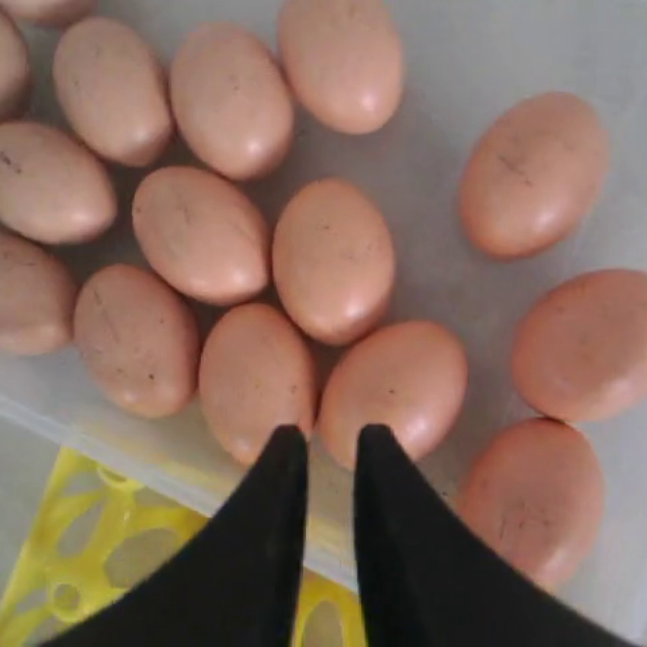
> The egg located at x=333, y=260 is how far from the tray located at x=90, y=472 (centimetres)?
11.9
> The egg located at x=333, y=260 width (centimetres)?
4.1
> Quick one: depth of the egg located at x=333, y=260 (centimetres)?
20.9
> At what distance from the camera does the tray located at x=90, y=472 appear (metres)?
0.240
